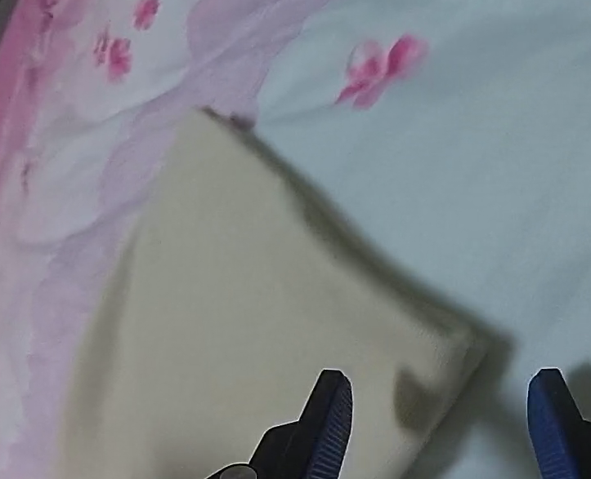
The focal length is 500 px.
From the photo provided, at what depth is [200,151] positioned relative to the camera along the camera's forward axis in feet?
0.868

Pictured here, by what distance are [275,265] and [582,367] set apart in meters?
0.123

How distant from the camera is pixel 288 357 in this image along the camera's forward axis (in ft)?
0.617

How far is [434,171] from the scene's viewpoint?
15.1 centimetres

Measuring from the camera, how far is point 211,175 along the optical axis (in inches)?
9.94

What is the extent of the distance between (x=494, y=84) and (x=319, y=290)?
9.2cm

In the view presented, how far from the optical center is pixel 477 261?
0.438 feet

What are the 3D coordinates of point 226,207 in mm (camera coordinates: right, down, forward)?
(-33, -15, 237)

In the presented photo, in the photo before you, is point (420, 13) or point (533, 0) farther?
point (420, 13)

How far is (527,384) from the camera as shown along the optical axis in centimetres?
11.9

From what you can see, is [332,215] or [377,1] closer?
[332,215]

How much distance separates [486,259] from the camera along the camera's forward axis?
5.18 inches

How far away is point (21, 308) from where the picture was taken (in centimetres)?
45.6

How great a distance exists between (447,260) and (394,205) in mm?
29

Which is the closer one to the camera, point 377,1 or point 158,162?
point 377,1

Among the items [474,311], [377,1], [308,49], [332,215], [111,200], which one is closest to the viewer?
[474,311]

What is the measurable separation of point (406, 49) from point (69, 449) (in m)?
0.356

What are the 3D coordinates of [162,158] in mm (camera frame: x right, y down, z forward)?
(-90, -52, 324)

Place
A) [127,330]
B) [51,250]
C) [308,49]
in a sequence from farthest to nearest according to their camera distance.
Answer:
[51,250]
[127,330]
[308,49]

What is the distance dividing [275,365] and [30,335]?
33.2cm

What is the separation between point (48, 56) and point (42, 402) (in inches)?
21.72

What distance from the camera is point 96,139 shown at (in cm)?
39.5

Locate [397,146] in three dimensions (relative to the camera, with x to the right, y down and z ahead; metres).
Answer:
(0.034, -0.032, 0.166)
